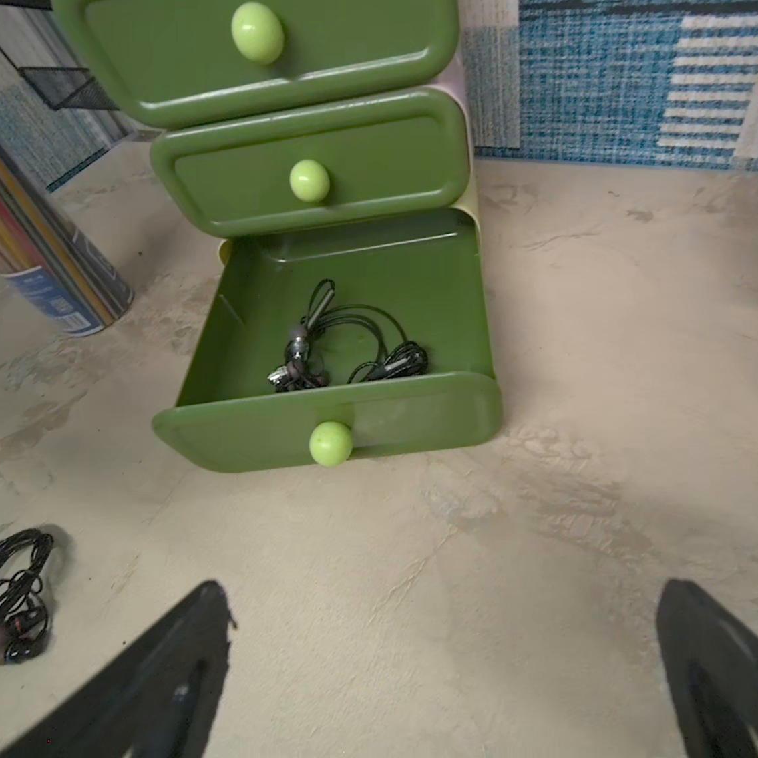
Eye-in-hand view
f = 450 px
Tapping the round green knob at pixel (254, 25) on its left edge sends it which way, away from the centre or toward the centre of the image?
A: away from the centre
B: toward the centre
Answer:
B
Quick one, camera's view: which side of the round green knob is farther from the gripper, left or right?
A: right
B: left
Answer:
B
